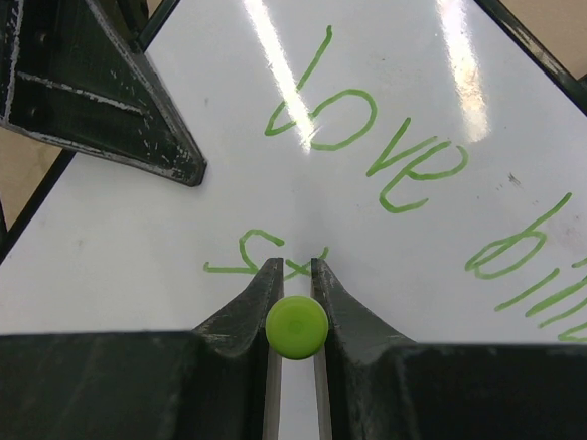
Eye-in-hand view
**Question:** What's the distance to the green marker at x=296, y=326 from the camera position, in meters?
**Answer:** It's about 0.086 m away.

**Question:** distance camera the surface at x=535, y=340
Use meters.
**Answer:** Its depth is about 0.171 m.

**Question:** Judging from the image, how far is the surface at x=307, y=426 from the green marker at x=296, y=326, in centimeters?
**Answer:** Looks like 14.0 cm.

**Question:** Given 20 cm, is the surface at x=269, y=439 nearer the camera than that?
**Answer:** yes

